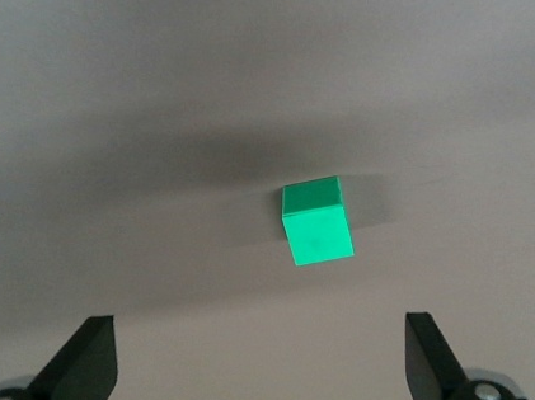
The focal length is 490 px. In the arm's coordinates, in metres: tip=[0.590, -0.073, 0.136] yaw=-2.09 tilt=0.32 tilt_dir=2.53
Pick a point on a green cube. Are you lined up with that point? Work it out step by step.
Green cube: at (314, 215)
Where the gripper would land: (280, 143)
Error right in the image: about 0.020 m
Error up in the image: about -0.029 m
Image right, in the arm's axes = (cos(yaw), sin(yaw)) = (cos(-2.09), sin(-2.09)) = (-0.496, -0.868)
Image up, in the arm's axes = (-sin(yaw), cos(yaw)) = (0.868, -0.496)
Move = error right * image right + error up * image up = 0.020 * (-0.496, -0.868) + (-0.029) * (0.868, -0.496) = (-0.035, -0.003) m
Goal = tip + move = (0.590, -0.073) + (-0.035, -0.003) = (0.555, -0.076) m
Distance to move = sqrt((-0.035)^2 + (-0.003)^2) = 0.035 m
Lined up (within 0.02 m)? 0.035 >= 0.02, so no
